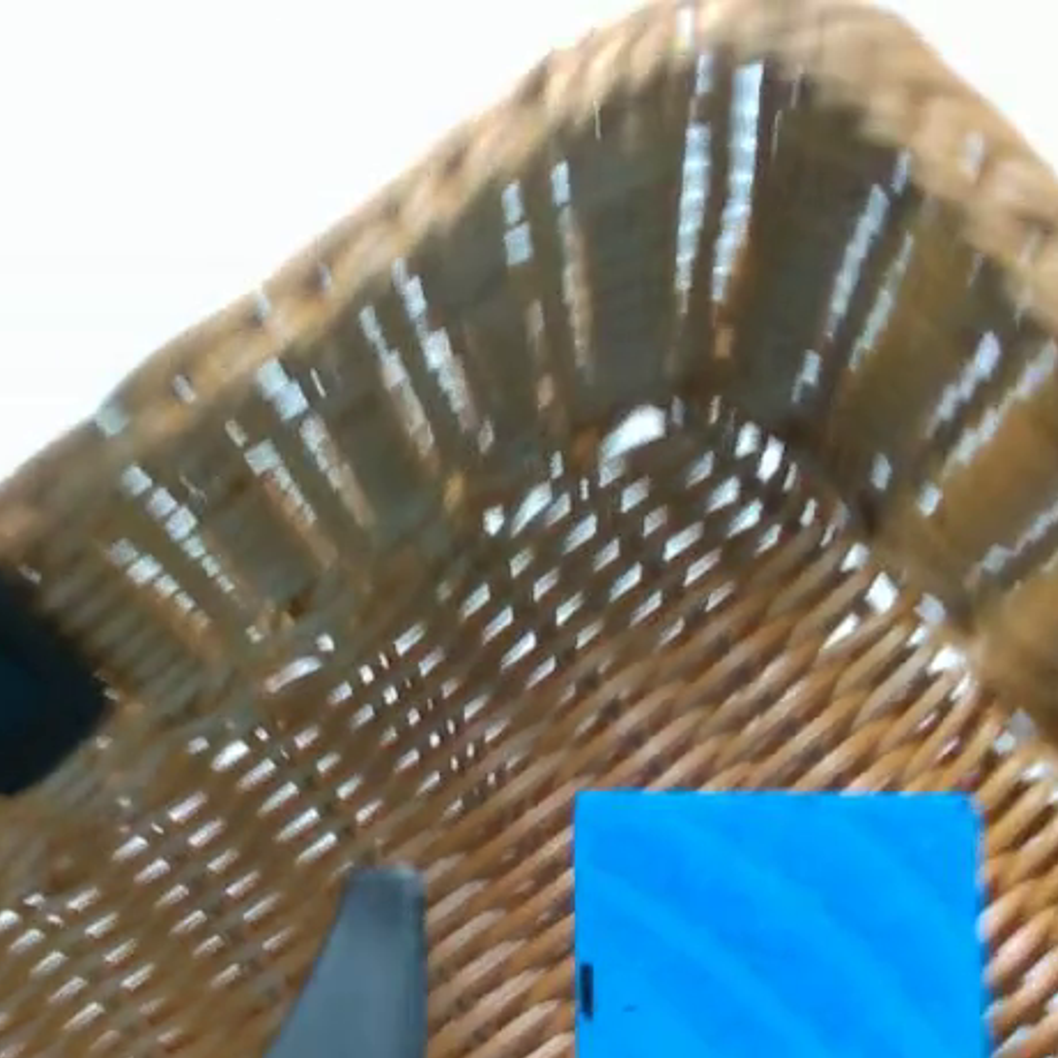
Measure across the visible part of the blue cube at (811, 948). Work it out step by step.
True span ≈ 4.1 cm
Endpoints: (576, 948), (985, 948)
Span in the image = 985 - 576 = 409 px
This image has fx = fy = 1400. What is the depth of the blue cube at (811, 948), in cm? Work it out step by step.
Depth = focal length · true span / span in the image = 1400 · 4.1 / 409 = 14.0 cm
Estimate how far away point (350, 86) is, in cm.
38.2
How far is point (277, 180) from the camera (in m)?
0.38
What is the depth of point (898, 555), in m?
0.26
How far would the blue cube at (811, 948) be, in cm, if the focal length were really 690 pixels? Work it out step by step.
Depth = focal length · true span / span in the image = 690 · 4.1 / 409 = 6.9 cm
